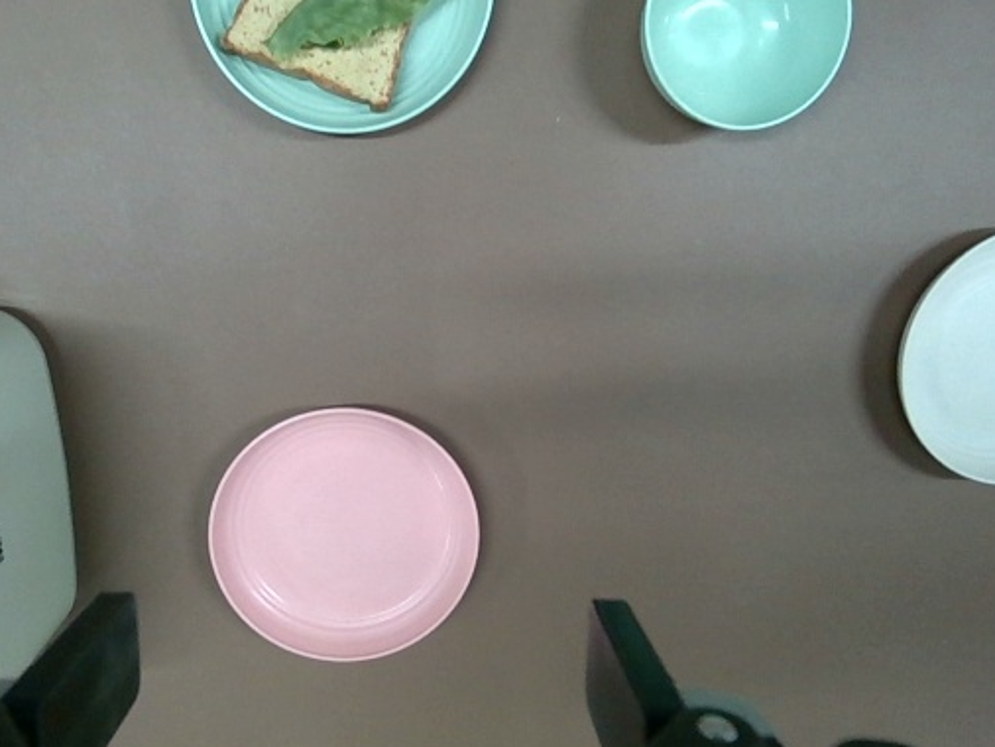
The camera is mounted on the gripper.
Which way should the pink plate at <343, 512> be pushed to move it toward the middle of the photo, left or right? Answer in JSON.
=> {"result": "right"}
Would turning the camera to the left make the pink plate at <343, 512> drift toward the edge of the frame? Answer in JSON.
=> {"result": "no"}
